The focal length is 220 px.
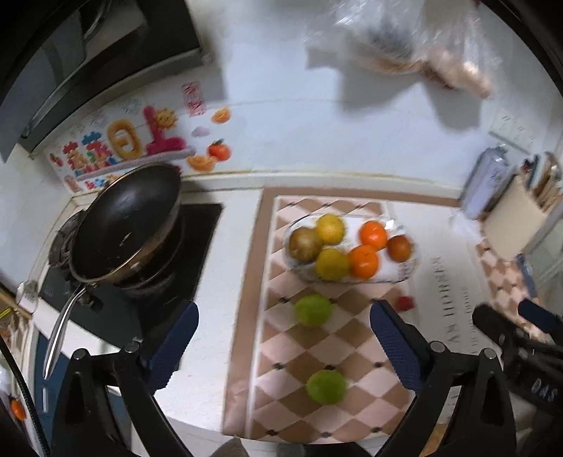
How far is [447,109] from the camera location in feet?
1.051

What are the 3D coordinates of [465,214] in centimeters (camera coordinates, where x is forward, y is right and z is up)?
(46.9, 54.3, 7.2)

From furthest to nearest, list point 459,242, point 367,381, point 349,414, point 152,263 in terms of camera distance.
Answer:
point 459,242
point 152,263
point 367,381
point 349,414

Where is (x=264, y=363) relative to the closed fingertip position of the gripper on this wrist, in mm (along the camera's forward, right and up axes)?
(184, -30, -171)

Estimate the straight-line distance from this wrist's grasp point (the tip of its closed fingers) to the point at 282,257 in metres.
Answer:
0.306

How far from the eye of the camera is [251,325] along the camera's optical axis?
1.166 feet

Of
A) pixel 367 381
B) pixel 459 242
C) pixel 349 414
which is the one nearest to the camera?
pixel 349 414

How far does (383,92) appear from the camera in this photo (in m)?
0.336

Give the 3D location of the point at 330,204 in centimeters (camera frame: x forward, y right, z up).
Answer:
(52.1, 11.8, 8.6)

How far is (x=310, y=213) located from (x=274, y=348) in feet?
1.023

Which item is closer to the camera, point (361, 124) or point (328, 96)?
point (328, 96)

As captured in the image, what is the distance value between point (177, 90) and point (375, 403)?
72.0 centimetres

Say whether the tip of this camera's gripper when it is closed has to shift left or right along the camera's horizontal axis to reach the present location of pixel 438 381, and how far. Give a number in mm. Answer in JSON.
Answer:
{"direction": "right", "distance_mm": 52}

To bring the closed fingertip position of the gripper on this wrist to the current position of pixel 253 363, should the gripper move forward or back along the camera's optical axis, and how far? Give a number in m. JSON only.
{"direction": "forward", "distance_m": 0.184}

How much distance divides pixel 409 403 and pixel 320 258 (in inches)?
12.42

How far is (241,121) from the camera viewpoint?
427 mm

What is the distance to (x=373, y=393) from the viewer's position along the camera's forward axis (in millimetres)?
266

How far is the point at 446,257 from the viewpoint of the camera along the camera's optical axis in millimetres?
406

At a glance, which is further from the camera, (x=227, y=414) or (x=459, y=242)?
(x=459, y=242)

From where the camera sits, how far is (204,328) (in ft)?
1.158

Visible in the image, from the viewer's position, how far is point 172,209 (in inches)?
13.29

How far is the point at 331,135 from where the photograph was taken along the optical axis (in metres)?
0.442

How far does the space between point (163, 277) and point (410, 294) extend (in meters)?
0.514

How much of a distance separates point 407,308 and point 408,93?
437mm

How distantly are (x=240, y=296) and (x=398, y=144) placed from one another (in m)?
0.493

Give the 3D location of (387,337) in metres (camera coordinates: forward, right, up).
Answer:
(0.085, 0.049, -0.046)

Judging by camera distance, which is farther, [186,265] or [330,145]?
[330,145]
